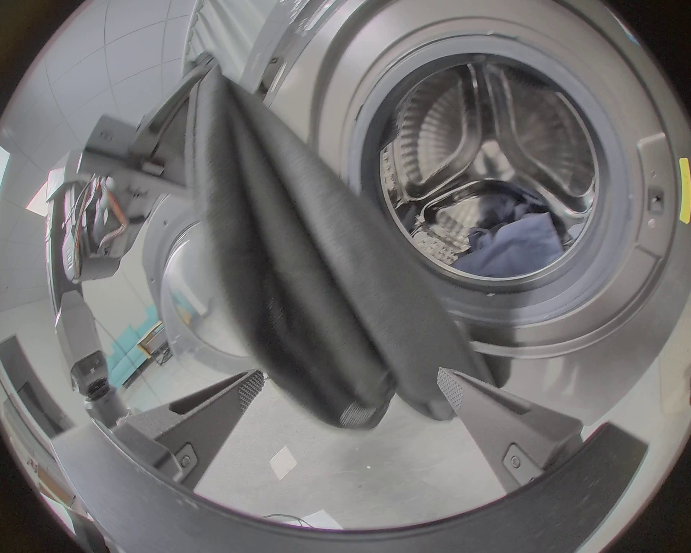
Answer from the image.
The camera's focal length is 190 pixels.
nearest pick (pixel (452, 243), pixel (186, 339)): pixel (186, 339)
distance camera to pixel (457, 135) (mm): 309
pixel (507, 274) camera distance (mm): 262
